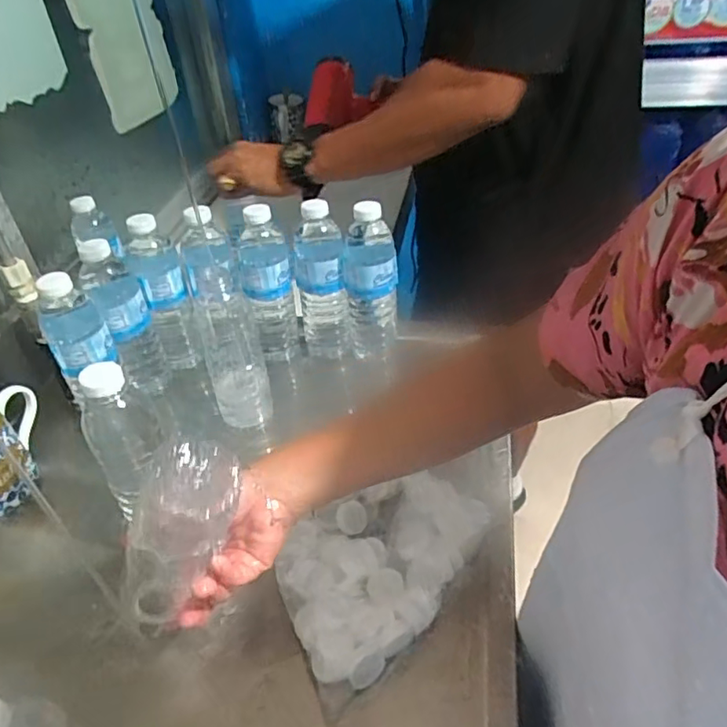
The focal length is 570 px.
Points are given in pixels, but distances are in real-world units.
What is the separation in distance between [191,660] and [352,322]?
404 millimetres

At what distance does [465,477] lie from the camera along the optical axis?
59.0cm

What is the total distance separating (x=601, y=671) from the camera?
0.29 m

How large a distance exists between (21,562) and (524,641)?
524mm

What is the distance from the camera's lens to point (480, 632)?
47.7 cm

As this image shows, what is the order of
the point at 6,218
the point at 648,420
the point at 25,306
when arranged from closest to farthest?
the point at 648,420
the point at 25,306
the point at 6,218

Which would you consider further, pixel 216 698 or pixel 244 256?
pixel 244 256

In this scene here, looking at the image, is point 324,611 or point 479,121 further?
point 479,121

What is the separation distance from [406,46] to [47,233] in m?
0.93

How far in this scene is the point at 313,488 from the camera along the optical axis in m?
0.46

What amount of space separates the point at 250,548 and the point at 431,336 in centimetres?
41.3

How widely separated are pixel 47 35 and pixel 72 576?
721 mm

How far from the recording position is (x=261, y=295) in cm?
69.0

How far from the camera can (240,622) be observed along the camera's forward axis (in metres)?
0.51

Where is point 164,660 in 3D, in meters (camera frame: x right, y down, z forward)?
(-0.165, 0.246, 0.480)

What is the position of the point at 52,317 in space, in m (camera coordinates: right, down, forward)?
(-0.319, -0.047, 0.590)

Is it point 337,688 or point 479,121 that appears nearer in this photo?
point 337,688

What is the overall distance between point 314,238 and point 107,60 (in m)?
0.51

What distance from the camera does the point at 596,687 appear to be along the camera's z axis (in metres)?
0.30

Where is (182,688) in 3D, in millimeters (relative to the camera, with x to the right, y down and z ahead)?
(-144, 258, 462)

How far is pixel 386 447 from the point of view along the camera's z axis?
47.1 centimetres

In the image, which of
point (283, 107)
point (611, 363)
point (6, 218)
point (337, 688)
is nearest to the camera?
point (611, 363)

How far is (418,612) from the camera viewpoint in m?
0.48
